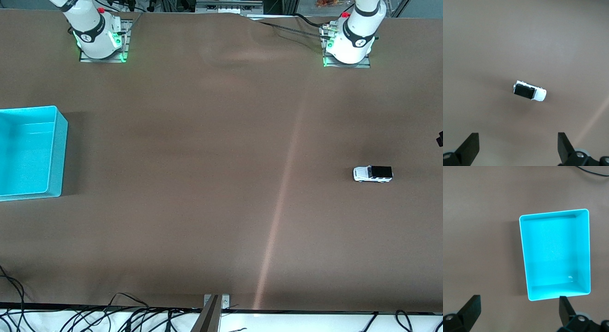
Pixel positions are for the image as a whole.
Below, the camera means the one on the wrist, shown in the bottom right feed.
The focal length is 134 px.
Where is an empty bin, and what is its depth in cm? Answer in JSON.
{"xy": [555, 255], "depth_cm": 58.6}
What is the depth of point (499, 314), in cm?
62.6
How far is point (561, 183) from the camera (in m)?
0.534
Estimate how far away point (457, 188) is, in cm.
52.6
